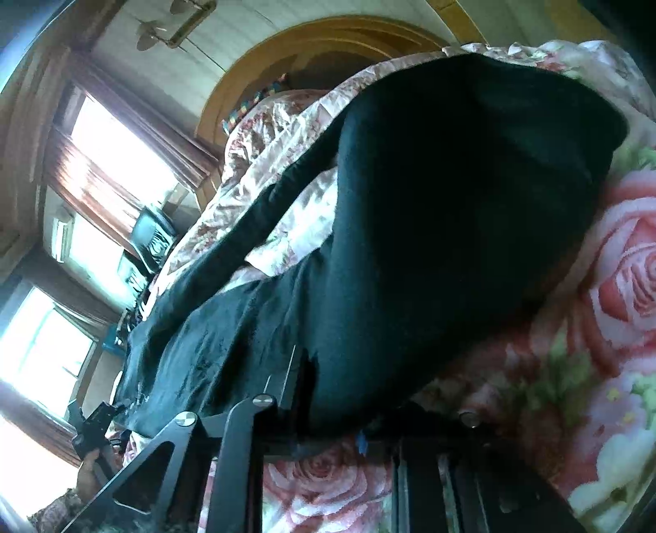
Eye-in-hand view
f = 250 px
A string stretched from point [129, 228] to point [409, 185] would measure 280.9 cm.
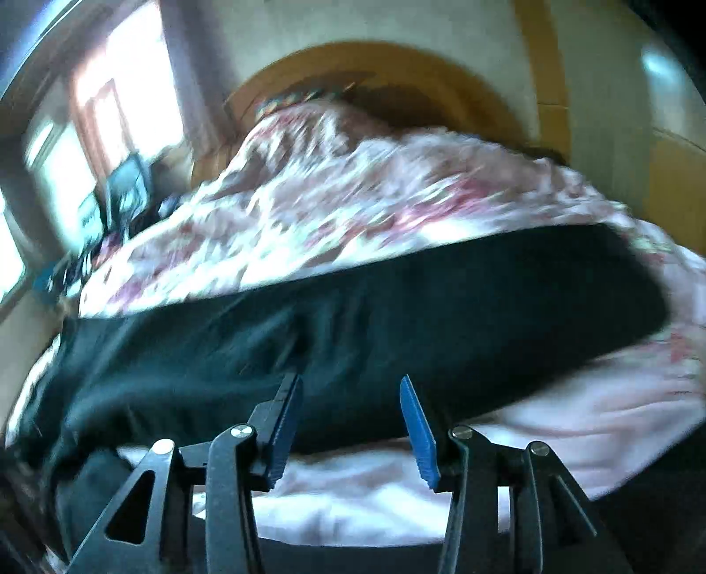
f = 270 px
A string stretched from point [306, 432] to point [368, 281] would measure 14.3 cm.
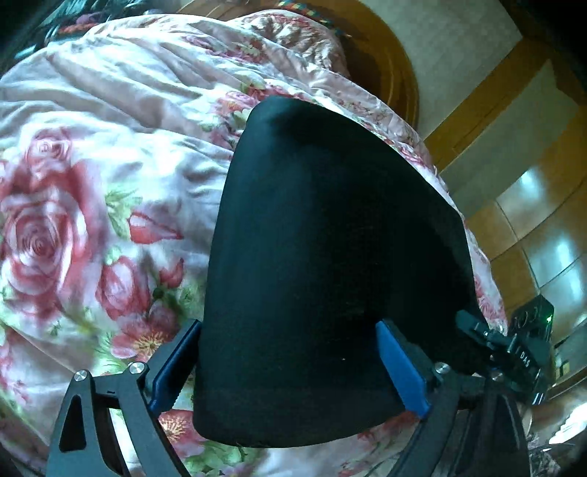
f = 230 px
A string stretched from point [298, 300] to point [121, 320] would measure 9.3 cm.
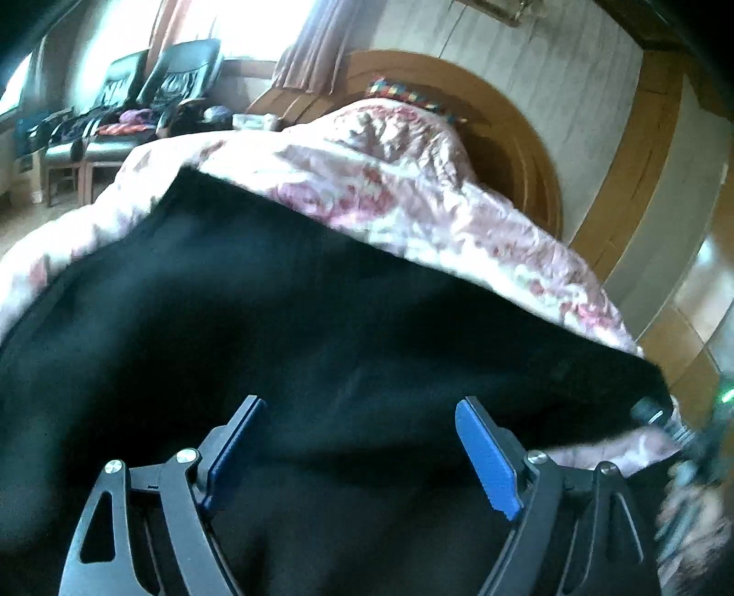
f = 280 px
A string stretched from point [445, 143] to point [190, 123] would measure 137.6 cm.
